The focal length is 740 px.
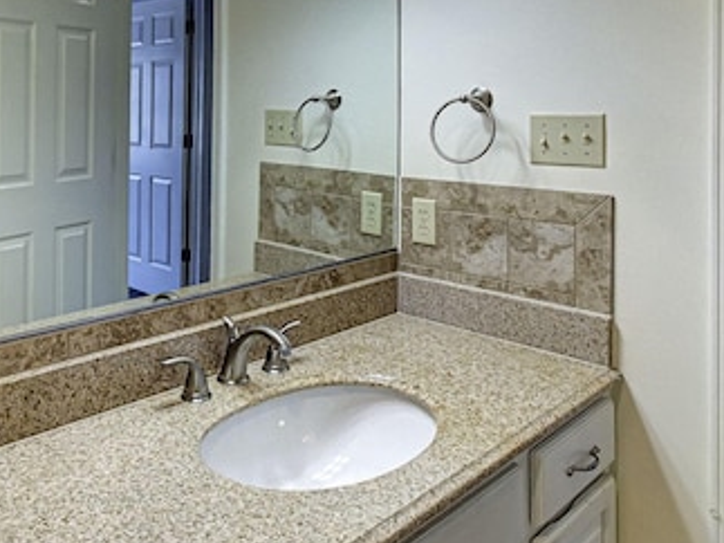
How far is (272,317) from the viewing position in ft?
5.02

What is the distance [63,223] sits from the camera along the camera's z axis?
121cm

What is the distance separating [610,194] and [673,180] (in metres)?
0.11

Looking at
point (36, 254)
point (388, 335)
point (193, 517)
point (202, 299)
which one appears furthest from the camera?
point (388, 335)

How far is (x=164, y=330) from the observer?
1319 mm

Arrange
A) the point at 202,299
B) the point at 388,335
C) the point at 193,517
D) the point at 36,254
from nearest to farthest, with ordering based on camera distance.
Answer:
the point at 193,517
the point at 36,254
the point at 202,299
the point at 388,335

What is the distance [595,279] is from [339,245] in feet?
1.79

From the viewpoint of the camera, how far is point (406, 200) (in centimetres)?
186

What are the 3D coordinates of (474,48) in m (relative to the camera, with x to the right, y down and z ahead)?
(0.25, -0.51, 1.71)

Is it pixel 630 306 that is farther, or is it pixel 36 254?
pixel 630 306

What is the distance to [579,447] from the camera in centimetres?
148

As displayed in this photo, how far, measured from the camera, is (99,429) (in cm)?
114

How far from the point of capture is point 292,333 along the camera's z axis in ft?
5.20

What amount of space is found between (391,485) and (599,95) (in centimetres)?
93

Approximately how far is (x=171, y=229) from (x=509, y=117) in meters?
0.78

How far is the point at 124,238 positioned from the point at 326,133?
2.07 ft

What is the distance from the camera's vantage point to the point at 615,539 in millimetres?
1662

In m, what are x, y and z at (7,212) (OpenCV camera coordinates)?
(-0.57, -0.09, 1.12)

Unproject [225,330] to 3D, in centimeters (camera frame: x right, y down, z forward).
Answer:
(-26, 11, 141)

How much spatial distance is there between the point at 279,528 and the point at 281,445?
437 millimetres

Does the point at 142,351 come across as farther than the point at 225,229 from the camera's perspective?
No

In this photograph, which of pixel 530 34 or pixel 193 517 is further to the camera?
pixel 530 34

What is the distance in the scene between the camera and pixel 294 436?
4.55 feet
